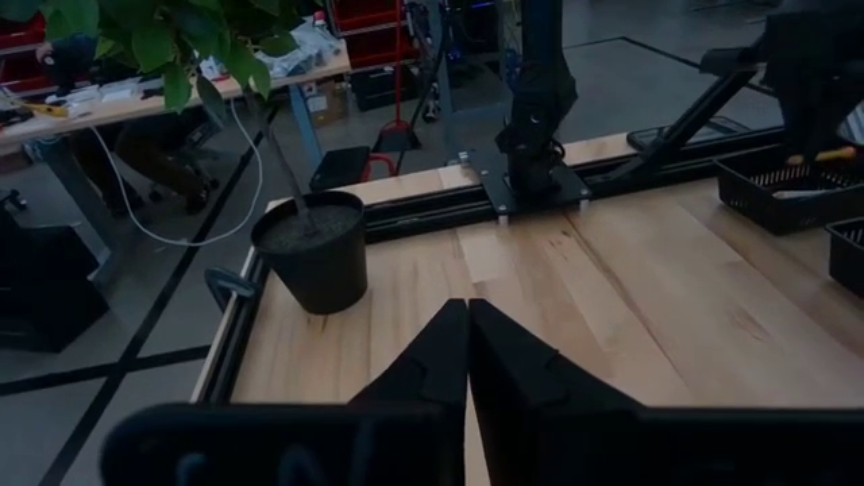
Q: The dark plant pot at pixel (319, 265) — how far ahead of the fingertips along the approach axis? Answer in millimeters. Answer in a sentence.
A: Only counting the approach direction, the dark plant pot at pixel (319, 265) is forward of the fingertip plane by 302 mm.
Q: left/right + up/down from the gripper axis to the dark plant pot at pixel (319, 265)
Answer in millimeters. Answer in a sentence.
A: Aligning the claw with the dark plant pot at pixel (319, 265) in the gripper's own frame takes 125 mm to the left and 108 mm down.
